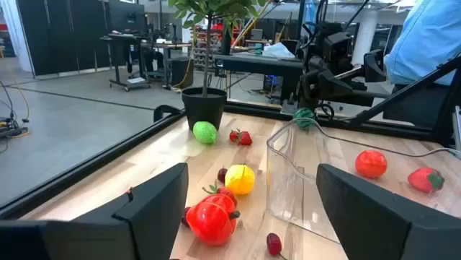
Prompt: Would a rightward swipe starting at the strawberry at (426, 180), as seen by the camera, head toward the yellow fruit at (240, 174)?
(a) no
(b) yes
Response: (a) no

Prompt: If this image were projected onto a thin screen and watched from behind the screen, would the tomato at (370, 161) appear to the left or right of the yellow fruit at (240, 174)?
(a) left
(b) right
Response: (a) left

